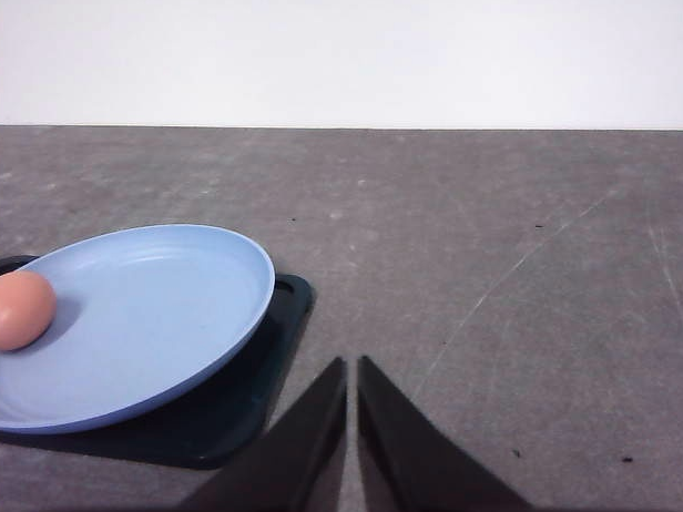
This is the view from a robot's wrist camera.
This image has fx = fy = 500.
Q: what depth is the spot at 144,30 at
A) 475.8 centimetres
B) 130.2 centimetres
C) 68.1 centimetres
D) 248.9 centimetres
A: C
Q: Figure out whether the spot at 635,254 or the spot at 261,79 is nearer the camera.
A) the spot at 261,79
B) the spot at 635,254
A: B
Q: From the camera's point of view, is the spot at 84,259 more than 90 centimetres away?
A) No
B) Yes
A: A
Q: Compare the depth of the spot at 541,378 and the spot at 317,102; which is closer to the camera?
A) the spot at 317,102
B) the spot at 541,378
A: B
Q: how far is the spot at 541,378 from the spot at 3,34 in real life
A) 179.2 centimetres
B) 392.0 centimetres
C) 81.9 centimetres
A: C
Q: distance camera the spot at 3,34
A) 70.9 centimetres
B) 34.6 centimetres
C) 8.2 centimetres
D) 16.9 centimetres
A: A
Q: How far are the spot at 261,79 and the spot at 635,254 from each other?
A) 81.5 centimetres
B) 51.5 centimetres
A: B
